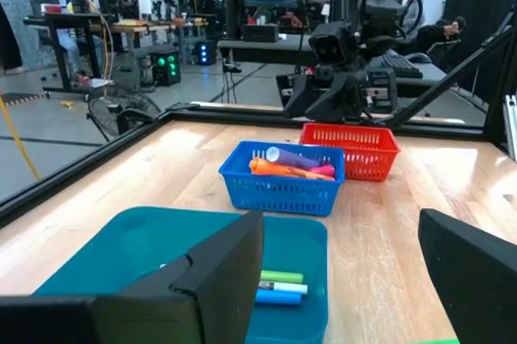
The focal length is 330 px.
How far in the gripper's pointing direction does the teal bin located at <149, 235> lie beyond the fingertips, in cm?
about 16.5 centimeters
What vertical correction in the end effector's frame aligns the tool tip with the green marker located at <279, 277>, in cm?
13.5 centimeters down
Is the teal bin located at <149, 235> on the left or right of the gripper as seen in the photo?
left
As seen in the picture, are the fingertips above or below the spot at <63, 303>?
above
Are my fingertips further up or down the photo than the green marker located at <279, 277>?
up
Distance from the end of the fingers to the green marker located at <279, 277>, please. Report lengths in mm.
about 197 millimeters
